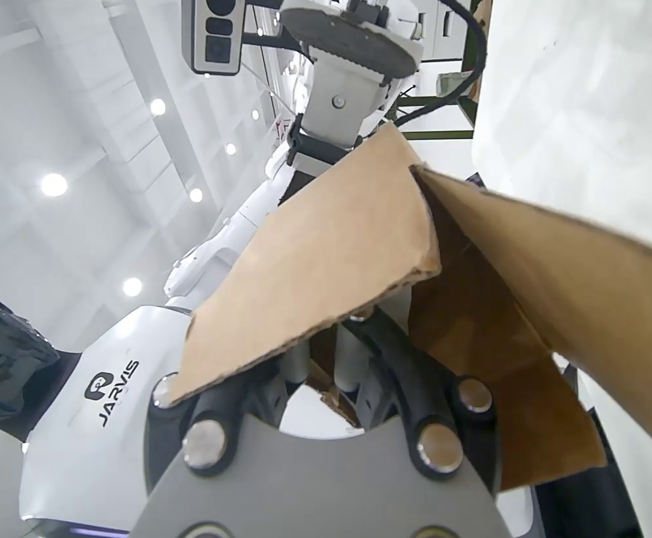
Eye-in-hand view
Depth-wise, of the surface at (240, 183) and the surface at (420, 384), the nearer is the surface at (420, 384).
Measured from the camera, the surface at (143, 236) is 4.68 meters away.
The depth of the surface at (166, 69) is 4.37 meters.
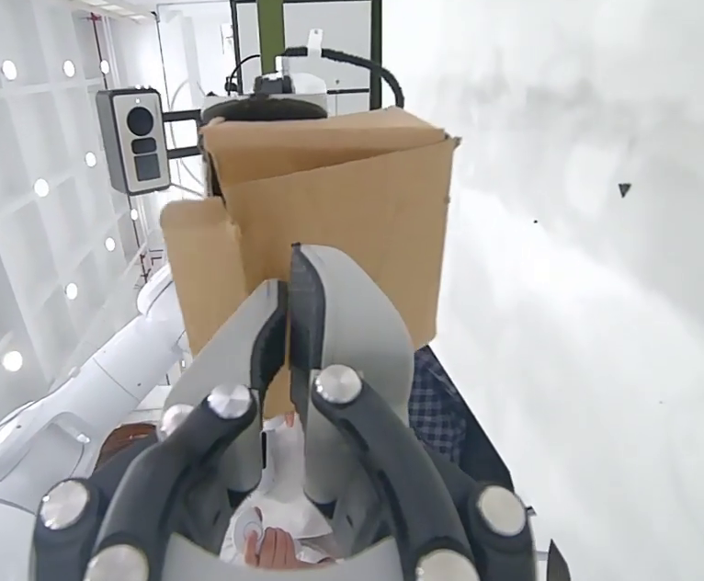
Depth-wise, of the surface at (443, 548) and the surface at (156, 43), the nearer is the surface at (443, 548).
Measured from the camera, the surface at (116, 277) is 6.66 meters away.
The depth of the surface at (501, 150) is 0.35 meters.
